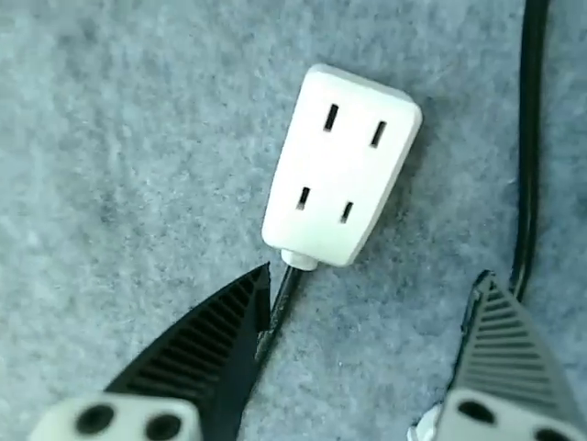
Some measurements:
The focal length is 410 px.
measured depth of point [582, 31]: 4 in
distant one of point [551, 209], point [354, 110]: point [551, 209]
the white two-outlet socket block seen at [341, 165] observed depth: 4 in
nearer to lens (point [533, 356] / point [165, 123]): point [533, 356]
point [128, 134] z distance from camera: 5 in
depth reading for point [581, 108]: 4 in
point [582, 31] / the white two-outlet socket block seen at [341, 165] distance: 3 in
